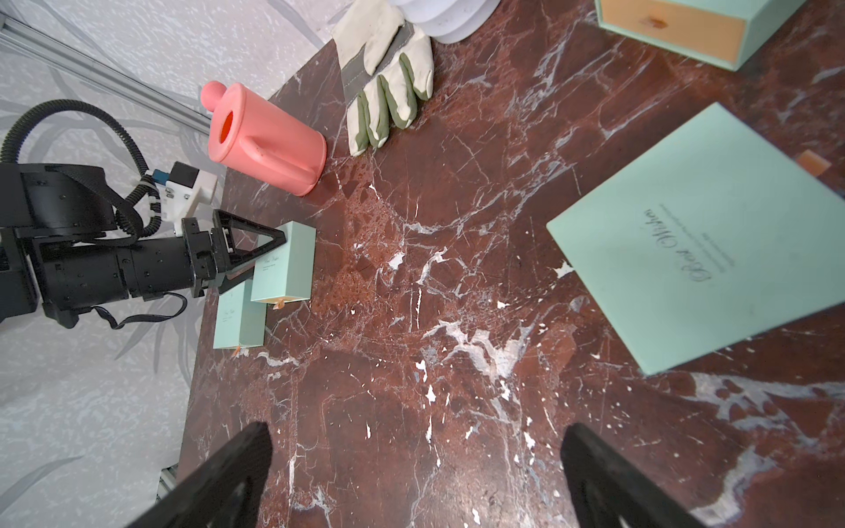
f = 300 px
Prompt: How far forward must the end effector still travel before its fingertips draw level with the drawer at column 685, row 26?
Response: Counting only the direction the gripper points, the drawer at column 685, row 26 is ahead of the jaw tips by 14.7 centimeters.

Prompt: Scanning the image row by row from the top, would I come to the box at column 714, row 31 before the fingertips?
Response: Yes.

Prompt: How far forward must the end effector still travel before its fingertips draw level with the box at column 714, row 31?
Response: Counting only the direction the gripper points, the box at column 714, row 31 is ahead of the jaw tips by 13.4 centimeters.

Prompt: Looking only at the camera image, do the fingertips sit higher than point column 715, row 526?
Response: Yes.

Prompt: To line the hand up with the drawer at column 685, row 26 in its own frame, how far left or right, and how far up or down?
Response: Aligning the claw with the drawer at column 685, row 26 in the tool frame takes 15.4 centimeters right and 12.6 centimeters up.

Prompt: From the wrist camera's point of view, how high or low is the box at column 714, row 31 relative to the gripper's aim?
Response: From the hand camera's perspective, the box at column 714, row 31 is offset from the gripper centerline by 12.1 centimeters up.

